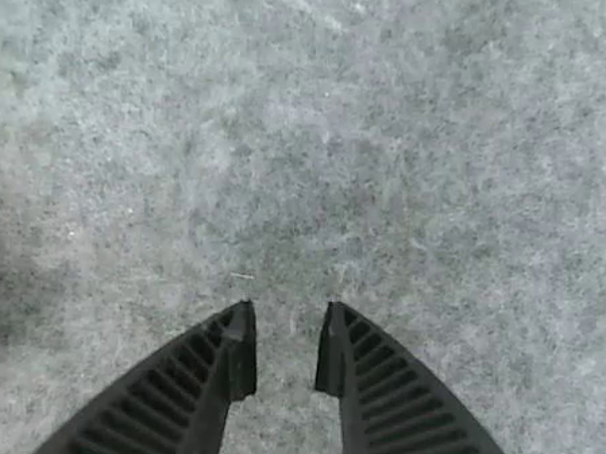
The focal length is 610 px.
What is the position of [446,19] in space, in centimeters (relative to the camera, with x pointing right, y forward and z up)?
(3.6, 15.5, 5.2)

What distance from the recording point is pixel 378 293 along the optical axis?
6.07 inches

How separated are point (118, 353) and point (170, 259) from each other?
0.085ft

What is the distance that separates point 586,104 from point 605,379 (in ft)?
0.230

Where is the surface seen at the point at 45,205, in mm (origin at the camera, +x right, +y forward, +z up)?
(-62, 146, 5)

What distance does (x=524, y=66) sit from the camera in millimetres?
158

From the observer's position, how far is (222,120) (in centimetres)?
15.0

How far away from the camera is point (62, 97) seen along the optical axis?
147 mm

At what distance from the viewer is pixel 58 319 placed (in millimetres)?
146

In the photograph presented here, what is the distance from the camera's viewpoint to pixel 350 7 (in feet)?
0.502

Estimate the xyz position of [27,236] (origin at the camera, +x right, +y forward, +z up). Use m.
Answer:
(-0.066, 0.145, -0.002)

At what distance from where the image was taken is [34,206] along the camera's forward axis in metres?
0.146

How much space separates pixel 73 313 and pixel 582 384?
128mm

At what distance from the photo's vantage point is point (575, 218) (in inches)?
6.28

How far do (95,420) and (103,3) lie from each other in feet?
0.335

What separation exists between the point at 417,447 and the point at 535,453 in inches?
3.12

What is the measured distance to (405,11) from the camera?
154 millimetres

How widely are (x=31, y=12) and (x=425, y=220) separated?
109mm
